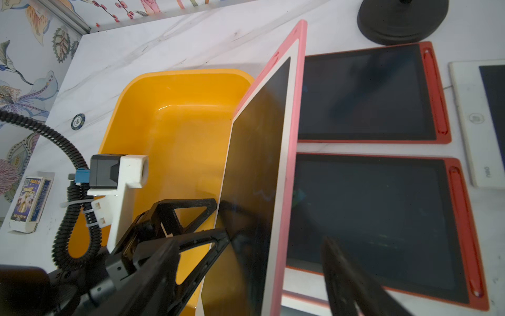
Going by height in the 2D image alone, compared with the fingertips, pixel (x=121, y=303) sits lower.
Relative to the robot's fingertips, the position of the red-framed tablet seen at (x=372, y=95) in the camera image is higher.
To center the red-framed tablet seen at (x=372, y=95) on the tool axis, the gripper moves 181 mm right and 41 mm up.
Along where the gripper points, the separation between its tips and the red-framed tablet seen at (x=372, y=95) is 203 mm.
